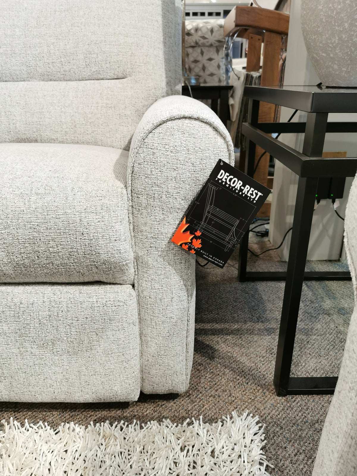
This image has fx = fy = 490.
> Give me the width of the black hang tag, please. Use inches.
~4.7 inches
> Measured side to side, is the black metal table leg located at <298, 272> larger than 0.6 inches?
yes
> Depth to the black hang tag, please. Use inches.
~39.1 inches
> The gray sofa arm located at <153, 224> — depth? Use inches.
~39.1 inches
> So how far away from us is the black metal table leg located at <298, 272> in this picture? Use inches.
~42.1 inches
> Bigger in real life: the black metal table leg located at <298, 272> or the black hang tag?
the black metal table leg
